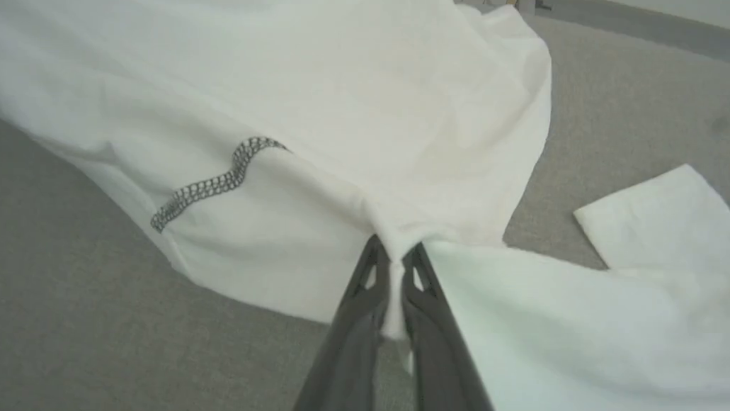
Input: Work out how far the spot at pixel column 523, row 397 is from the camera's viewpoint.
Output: 0.162 m
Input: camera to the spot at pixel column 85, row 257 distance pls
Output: 0.213 m
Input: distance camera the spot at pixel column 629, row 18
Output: 0.882 m
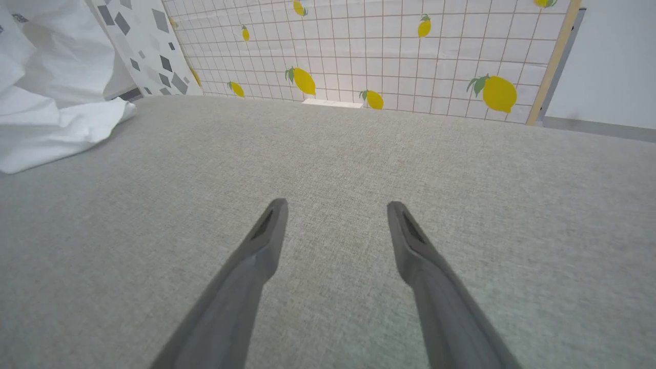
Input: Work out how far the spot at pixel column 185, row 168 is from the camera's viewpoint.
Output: 0.237 m
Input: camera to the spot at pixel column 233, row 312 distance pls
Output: 0.068 m
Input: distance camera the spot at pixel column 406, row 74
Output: 0.726 m
